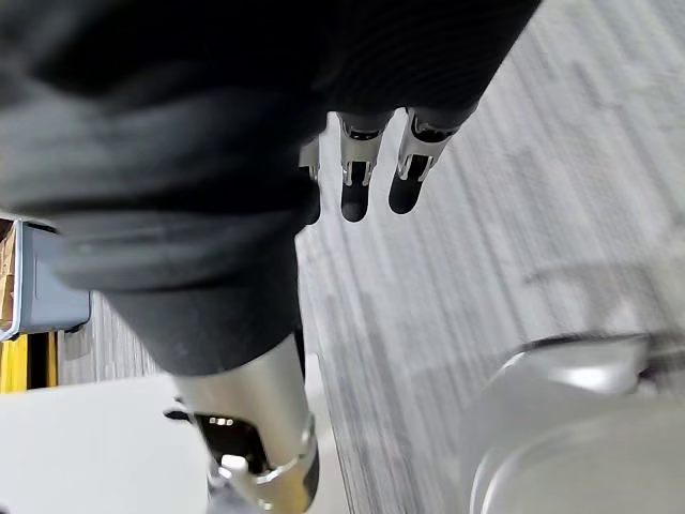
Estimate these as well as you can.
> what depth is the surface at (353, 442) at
The camera is 66.7 cm from the surface at (353, 442).
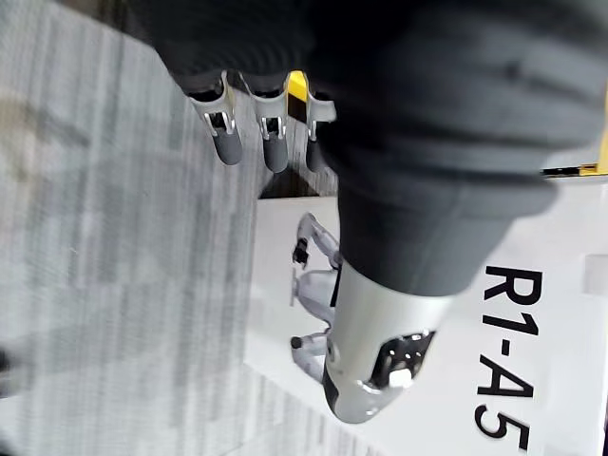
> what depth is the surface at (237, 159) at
The camera is 18.1 cm from the surface at (237, 159).
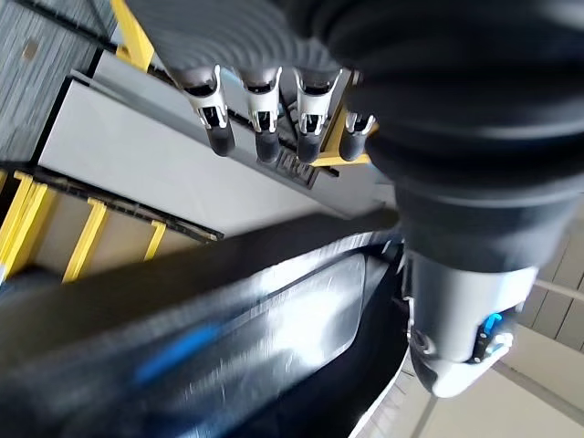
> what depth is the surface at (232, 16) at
The camera is 6.8 cm from the surface at (232, 16).
